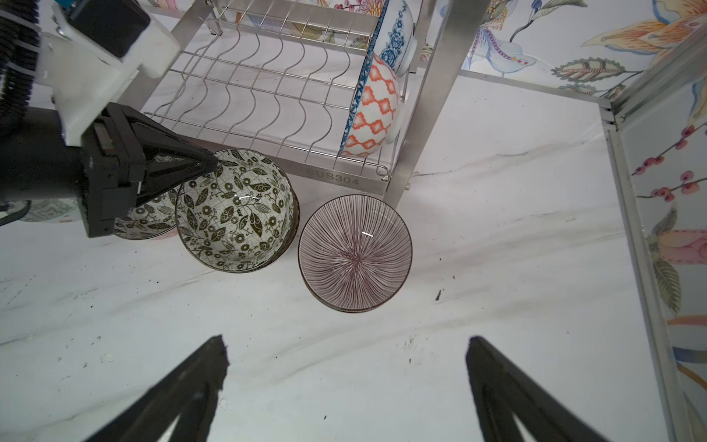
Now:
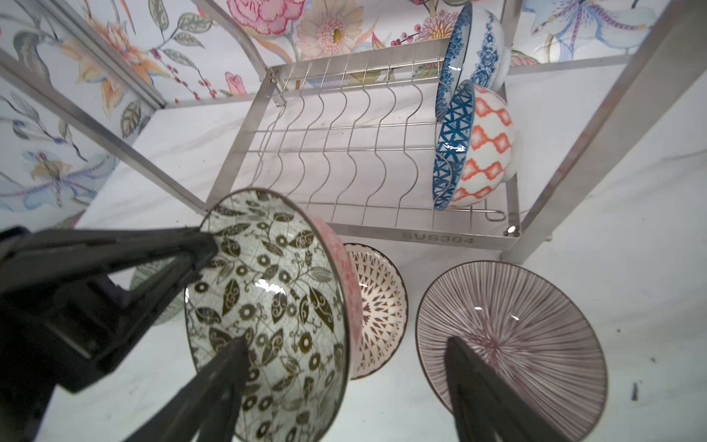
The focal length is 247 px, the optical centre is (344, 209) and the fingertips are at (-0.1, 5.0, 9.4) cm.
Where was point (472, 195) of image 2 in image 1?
[361, 144]
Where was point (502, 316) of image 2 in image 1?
[368, 239]
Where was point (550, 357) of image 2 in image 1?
[388, 264]
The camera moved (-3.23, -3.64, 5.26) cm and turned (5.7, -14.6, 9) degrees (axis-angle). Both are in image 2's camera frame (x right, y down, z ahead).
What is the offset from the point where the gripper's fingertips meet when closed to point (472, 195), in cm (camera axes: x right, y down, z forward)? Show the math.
In image 1: (361, 144)
Lens distortion: small
With the camera's turn undone = (361, 144) rotated by (-5.7, 14.6, -9) degrees = (416, 160)
Parallax in x = 416 - 472 = -56 px
Pixels from centre = 416 - 344 = 72 px
Depth = (focal length * move right - pixels from centre * move ahead) / parallax = (247 * (-3.23) - 72 * 5.26) / (-56) = (-797.81 - 378.72) / (-56) = -1176.53 / (-56) = 21.0 cm
Right of the camera = (x - centre x) * depth / focal length = (472 - 344) * 21.0 / 247 = 10.9 cm
Down from the camera = (y - centre y) * depth / focal length = (195 - 209) * 21.0 / 247 = -1.2 cm
Offset = (right, down, depth) - fingertips = (10.9, -1.2, 21.0) - (-0.1, 5.0, 9.4) = (11.0, -6.2, 11.6) cm
Would closing now pinch that exact spot? no
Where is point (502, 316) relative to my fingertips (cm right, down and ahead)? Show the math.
In image 1: (368, 239)
Lens distortion: small
With the camera's turn undone = (368, 239) rotated by (-5.7, 14.6, -9) degrees = (442, 257)
Parallax in x = 442 - 502 = -60 px
Pixels from centre = 442 - 344 = 98 px
Depth = (focal length * move right - pixels from centre * move ahead) / parallax = (247 * (-3.23) - 98 * 5.26) / (-60) = (-797.81 - 515.48) / (-60) = -1313.29 / (-60) = 21.9 cm
Right of the camera: about 14.2 cm
Down from the camera: about 8.9 cm
Offset = (right, down, depth) - fingertips = (14.2, 8.9, 21.9) - (-0.1, 5.0, 9.4) = (14.3, 3.9, 12.5) cm
Would closing now pinch that exact spot? no
